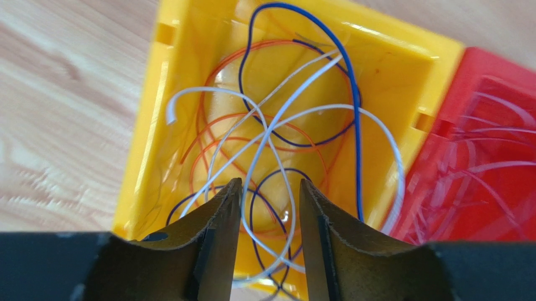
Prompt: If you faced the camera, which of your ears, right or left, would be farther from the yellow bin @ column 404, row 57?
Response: right

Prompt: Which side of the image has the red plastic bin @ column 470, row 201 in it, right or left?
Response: right

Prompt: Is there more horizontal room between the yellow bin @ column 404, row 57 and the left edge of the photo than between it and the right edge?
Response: yes

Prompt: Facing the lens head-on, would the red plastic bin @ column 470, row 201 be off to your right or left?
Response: left

